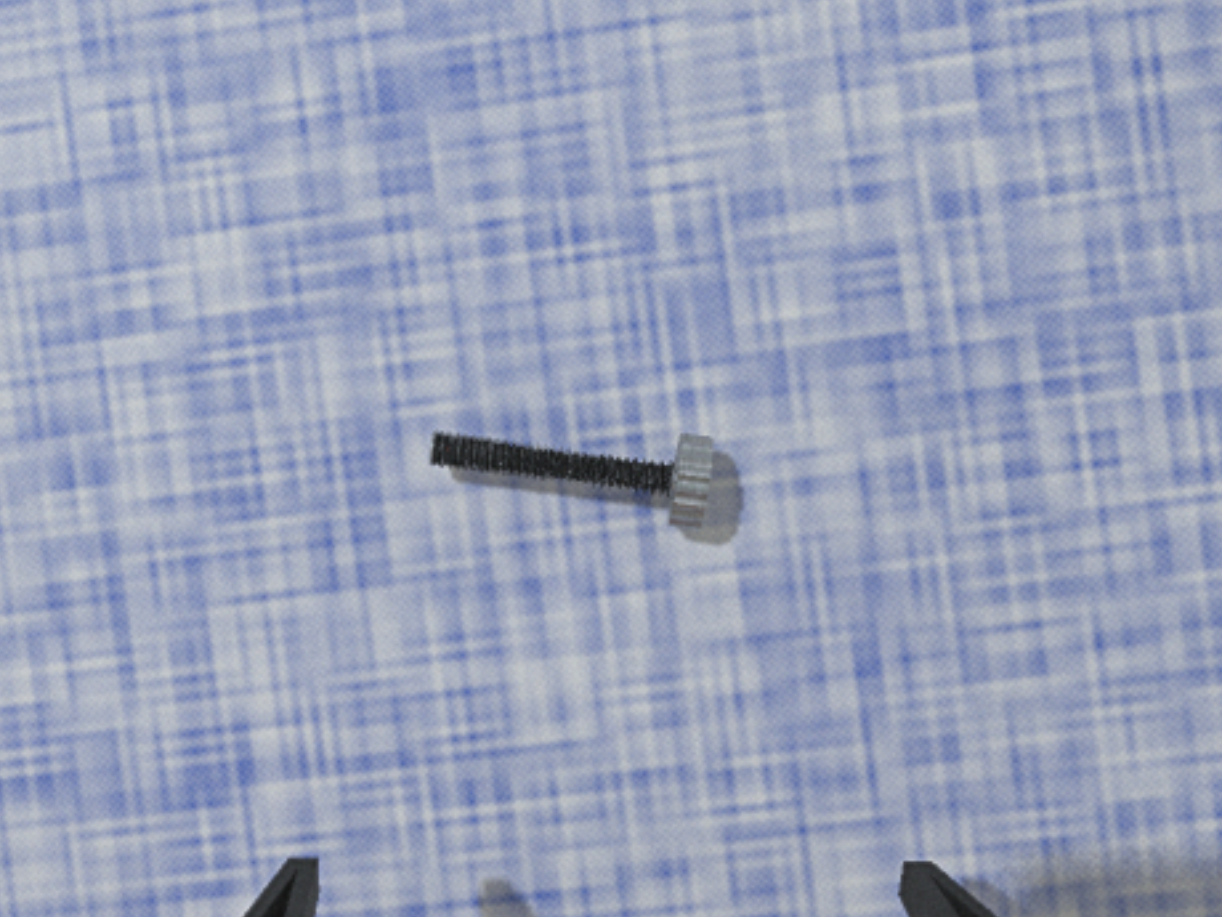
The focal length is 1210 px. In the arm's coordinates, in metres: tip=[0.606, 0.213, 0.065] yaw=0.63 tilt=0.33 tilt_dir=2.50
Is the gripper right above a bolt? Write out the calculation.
Bolt: at (591, 471)
Spot straight below the gripper: (608, 797)
Offset right in the image ≈ -0.003 m
Offset up in the image ≈ 0.044 m
Image right, in the arm's axes = (cos(yaw), sin(yaw)) = (cos(0.63), sin(0.63)) = (0.808, 0.589)
Image up, in the arm's axes = (-sin(yaw), cos(yaw)) = (-0.589, 0.808)
Move = offset right * image right + offset up * image up = -0.003 * (0.808, 0.589) + 0.044 * (-0.589, 0.808) = (-0.028, 0.034) m
New position = tip + move = (0.606, 0.213) + (-0.028, 0.034) = (0.578, 0.247) m
Length of the move = sqrt((-0.028)^2 + 0.034^2) = 0.044 m
Lined up (within 0.02 m)? 0.044 >= 0.02, so no
